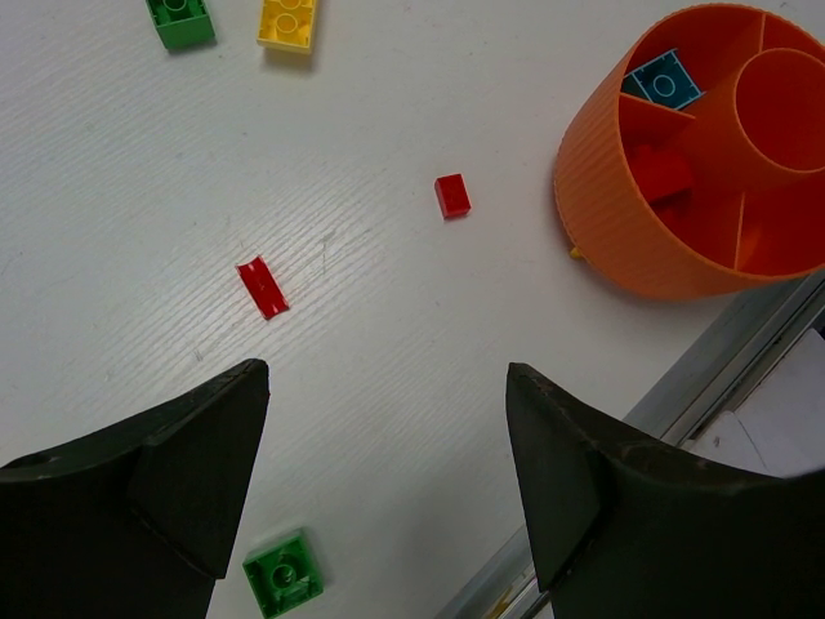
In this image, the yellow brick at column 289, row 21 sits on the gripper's left.
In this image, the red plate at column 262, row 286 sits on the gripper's left.
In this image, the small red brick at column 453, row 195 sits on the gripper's right.
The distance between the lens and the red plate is 29.0 centimeters.
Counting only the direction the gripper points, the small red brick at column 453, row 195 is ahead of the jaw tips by 17.6 centimeters.
